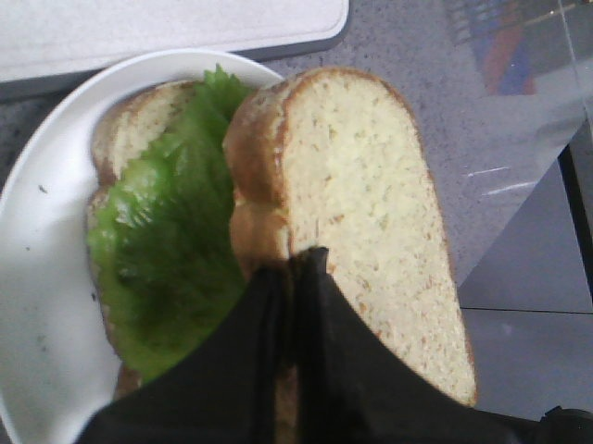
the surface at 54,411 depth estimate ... 139 mm.
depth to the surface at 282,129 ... 122 mm.
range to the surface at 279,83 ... 138 mm.
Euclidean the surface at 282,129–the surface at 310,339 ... 55 mm.
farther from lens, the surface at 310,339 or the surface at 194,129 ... The surface at 194,129.
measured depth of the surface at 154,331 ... 145 mm.
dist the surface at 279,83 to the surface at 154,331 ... 87 mm.
